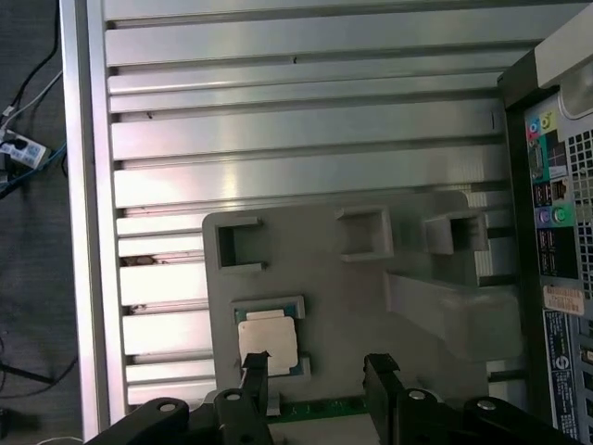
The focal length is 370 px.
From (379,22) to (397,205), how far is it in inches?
6.18

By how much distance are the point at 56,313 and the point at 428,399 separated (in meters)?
1.270

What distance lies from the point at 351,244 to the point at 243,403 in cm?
20.5

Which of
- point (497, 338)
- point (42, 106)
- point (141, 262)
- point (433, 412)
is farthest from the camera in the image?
point (42, 106)

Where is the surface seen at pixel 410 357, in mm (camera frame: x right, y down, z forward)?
(92, 105, 294)

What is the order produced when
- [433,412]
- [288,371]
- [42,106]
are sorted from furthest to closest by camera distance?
[42,106], [288,371], [433,412]

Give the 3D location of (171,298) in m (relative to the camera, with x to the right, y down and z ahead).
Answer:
(-0.101, 0.058, 0.296)

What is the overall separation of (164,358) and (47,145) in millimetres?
1116

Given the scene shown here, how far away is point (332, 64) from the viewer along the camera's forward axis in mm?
308

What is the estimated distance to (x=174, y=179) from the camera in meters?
0.300

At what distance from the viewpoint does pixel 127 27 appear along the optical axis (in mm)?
307

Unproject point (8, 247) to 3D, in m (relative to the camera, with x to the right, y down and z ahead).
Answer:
(-0.876, 0.064, 1.103)

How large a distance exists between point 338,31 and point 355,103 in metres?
0.064

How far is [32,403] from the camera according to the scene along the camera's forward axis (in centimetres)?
109.2

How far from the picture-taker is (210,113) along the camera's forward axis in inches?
11.99

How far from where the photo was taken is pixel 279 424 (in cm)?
28.8

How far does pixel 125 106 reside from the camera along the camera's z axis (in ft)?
0.992

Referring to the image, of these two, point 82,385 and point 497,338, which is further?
point 82,385

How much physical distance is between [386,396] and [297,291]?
0.595 ft

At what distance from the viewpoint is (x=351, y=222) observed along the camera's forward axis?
29.5cm

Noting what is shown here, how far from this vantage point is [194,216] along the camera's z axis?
0.983 feet

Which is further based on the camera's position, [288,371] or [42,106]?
[42,106]
